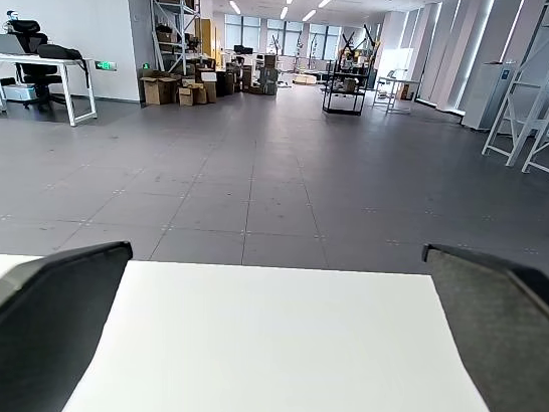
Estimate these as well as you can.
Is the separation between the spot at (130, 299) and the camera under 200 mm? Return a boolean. False
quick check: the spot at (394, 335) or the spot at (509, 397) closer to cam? The spot at (509, 397)
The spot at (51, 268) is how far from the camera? 65 mm
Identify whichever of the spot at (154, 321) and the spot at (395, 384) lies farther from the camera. The spot at (154, 321)
